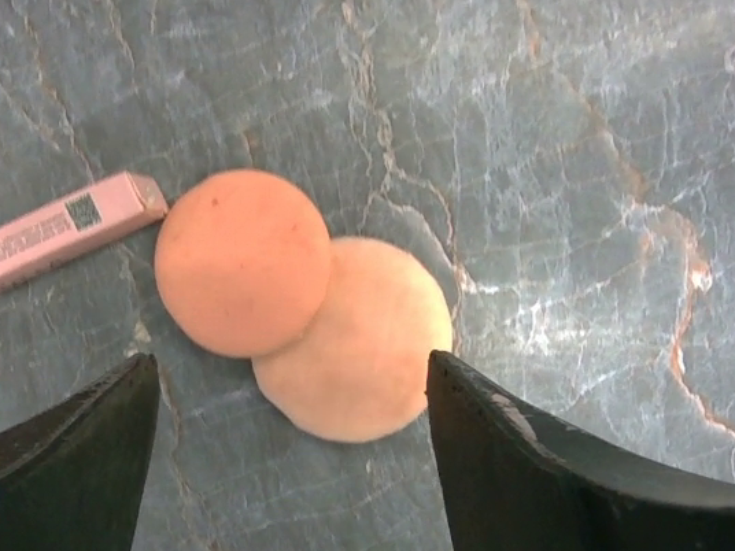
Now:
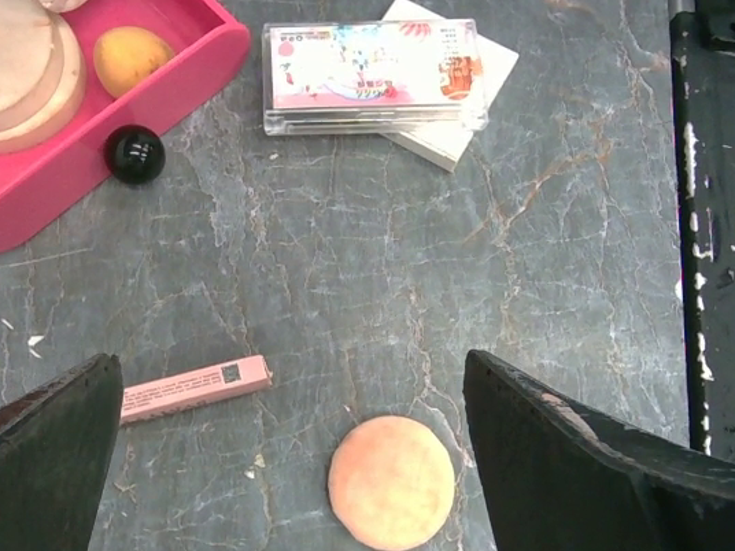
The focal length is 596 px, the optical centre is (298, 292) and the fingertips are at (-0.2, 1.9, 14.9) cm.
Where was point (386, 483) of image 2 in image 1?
[338, 349]
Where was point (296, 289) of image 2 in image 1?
[139, 38]
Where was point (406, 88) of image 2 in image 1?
out of view
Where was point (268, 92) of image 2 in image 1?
out of view
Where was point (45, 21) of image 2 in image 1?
out of view
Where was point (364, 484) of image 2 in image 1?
[303, 353]
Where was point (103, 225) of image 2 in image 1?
out of view
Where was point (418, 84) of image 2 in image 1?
out of view
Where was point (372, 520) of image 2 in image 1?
[320, 402]
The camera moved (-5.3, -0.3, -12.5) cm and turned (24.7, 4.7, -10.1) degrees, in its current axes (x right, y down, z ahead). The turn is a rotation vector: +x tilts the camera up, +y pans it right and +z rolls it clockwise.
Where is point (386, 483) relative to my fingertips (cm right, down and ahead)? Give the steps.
In image 1: (338, 349)
Lens distortion: small
Without the rotation = (338, 349) rotated by (-24.7, -4.7, 10.1) degrees = (253, 640)
Parallax in y = 640 - 483 = 157 px
Pixels from centre = 640 - 292 = 348 px
Depth = (focal length * move down - pixels from centre * move ahead) / parallax = (596 * (-0.3) - 348 * (-12.5)) / 157 = (-178.8 - (-4350)) / 157 = 4171.2 / 157 = 26.6 cm
Right of the camera = (x - centre x) * depth / focal length = (386 - 298) * 26.6 / 596 = 3.9 cm
Down from the camera = (y - centre y) * depth / focal length = (483 - 292) * 26.6 / 596 = 8.5 cm
From the fingertips = (right, down, depth) - fingertips = (3.9, 8.5, 26.6) - (-0.2, 1.9, 14.9) = (4.1, 6.6, 11.7) cm
Between the fingers? no
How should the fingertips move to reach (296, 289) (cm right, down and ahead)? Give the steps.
In image 1: (139, 38)
Lens distortion: small
Without the rotation = (139, 38) rotated by (-24.7, -4.7, 10.1) degrees = (124, 279)
Parallax in x = 124 - 296 = -172 px
Pixels from centre = 124 - 298 = -174 px
Depth = (focal length * move right - pixels from centre * move ahead) / parallax = (596 * (-5.3) - (-174) * (-12.5)) / (-172) = (-3158.8 - 2175) / (-172) = -5333.8 / (-172) = 31.0 cm
Right of the camera = (x - centre x) * depth / focal length = (296 - 298) * 31.0 / 596 = -0.1 cm
Down from the camera = (y - centre y) * depth / focal length = (289 - 292) * 31.0 / 596 = -0.2 cm
From the fingertips = (right, down, depth) - fingertips = (-0.1, -0.2, 31.0) - (-0.2, 1.9, 14.9) = (0.1, -2.1, 16.1) cm
Between the fingers? no
